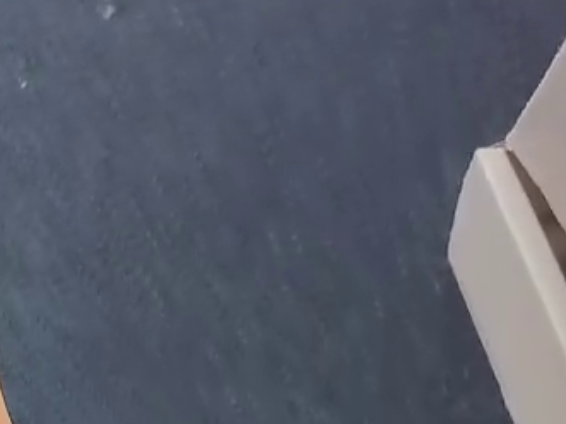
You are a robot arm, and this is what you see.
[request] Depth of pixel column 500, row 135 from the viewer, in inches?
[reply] ~10.9 inches.
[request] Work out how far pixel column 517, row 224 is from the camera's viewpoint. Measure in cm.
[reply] ~19.2 centimetres.
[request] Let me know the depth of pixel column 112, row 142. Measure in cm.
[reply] ~28.4 centimetres.
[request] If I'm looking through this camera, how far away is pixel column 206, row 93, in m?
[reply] ~0.287 metres.
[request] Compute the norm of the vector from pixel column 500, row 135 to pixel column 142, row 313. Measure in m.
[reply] ~0.117 metres.
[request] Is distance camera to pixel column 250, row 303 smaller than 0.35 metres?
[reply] Yes.
